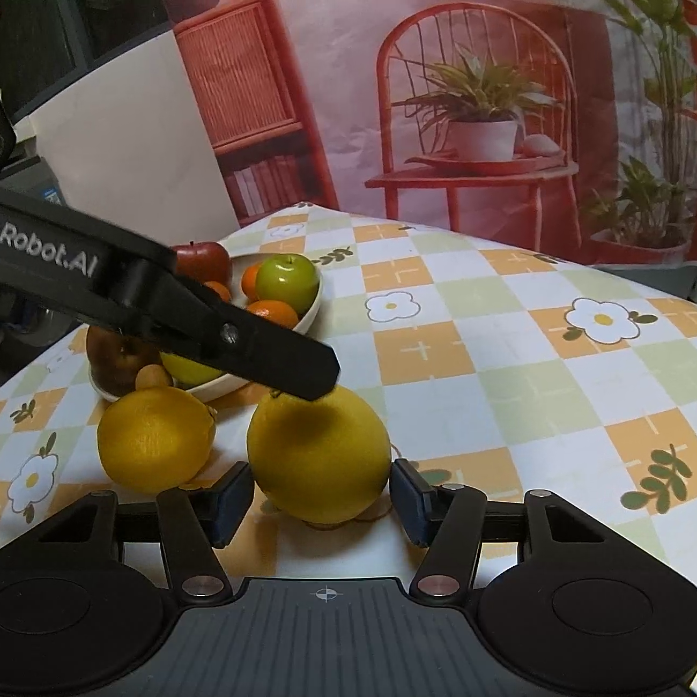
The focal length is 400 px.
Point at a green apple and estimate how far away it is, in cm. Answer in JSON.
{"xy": [284, 276], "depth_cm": 26.8}
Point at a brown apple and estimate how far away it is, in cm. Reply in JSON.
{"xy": [115, 356], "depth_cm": 25.3}
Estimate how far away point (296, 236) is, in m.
0.453
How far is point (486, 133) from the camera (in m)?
0.622
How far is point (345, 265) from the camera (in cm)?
36.1
